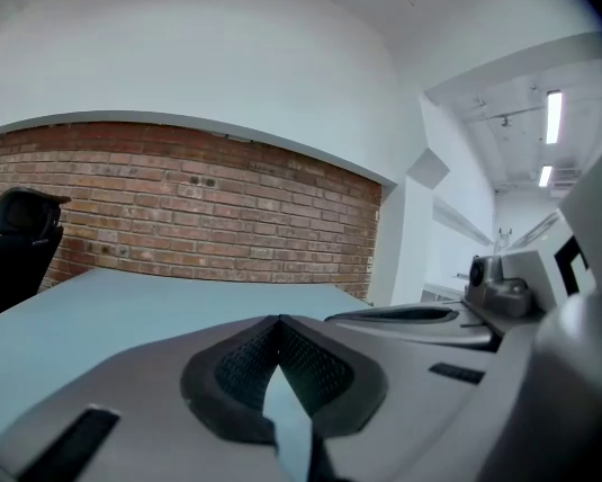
> Please report the distance between the lens and the spot at pixel (284, 170).
A) 6.4 inches B) 14.0 inches C) 2.9 inches D) 30.5 inches
D) 30.5 inches
> Next, the distance between the spot at pixel (284, 170) and the spot at pixel (172, 198).
A) 20.5 inches B) 43.3 inches
A) 20.5 inches
> how far away is the spot at pixel (239, 269) from the camera in this shot
A) 28.4 inches B) 18.7 inches C) 12.3 inches
A) 28.4 inches
> camera to the spot at pixel (200, 96) distance pls
A) 4.5 inches B) 35.4 inches C) 17.7 inches D) 8.9 inches
C) 17.7 inches
> What's the as-the-crow-flies distance from the spot at pixel (131, 318) to the spot at pixel (414, 130)?
A) 70.4 inches B) 39.9 inches
A) 70.4 inches
> Can you tell how far the spot at pixel (172, 198) is from the camera?
A) 46.2 inches B) 22.2 inches
B) 22.2 inches
